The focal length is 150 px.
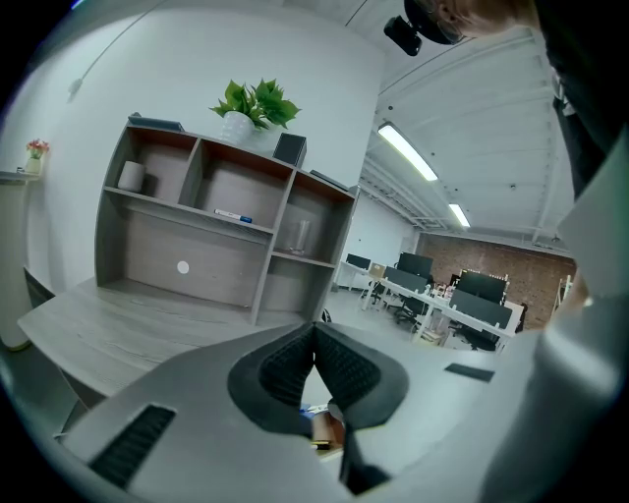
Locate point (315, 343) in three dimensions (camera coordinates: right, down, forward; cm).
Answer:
(0.3, 7.0, 10.0)

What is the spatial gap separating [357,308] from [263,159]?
9.991ft

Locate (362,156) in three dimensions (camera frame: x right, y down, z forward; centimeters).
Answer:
(25.4, -47.8, 66.1)

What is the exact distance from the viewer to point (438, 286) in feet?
5.991

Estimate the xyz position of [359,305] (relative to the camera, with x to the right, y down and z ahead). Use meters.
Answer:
(1.040, 1.216, 3.097)

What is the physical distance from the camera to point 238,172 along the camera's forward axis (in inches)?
18.85

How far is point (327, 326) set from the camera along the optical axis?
100 millimetres

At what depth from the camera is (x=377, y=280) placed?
102.47 inches

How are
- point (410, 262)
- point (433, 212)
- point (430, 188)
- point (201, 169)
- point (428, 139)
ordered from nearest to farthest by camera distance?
point (201, 169) < point (428, 139) < point (410, 262) < point (430, 188) < point (433, 212)

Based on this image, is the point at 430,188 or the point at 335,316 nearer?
the point at 335,316

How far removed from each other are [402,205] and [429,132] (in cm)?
276.4

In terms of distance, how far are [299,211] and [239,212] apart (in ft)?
0.769

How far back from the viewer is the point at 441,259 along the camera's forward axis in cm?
384.2

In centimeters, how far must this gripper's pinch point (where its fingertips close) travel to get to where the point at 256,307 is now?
42.6

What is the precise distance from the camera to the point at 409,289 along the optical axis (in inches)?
82.28

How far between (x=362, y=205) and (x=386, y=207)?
931 mm

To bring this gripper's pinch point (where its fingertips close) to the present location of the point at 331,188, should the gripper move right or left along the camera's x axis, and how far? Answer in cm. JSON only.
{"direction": "right", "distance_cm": 6.0}

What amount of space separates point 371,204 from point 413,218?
1.518 meters

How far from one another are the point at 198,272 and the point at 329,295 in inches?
119.19

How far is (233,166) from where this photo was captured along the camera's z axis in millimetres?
467

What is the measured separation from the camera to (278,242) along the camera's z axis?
586mm

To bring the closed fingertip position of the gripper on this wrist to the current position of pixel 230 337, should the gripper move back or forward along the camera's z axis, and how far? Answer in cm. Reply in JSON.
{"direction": "forward", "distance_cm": 26.1}

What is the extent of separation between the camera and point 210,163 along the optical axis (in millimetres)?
432

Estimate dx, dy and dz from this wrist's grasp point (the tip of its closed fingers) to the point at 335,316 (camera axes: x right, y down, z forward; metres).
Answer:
(0.373, 1.036, 2.178)

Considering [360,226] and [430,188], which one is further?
[360,226]

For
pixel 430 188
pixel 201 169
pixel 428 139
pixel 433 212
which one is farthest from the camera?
pixel 433 212

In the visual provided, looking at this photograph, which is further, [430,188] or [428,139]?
[430,188]
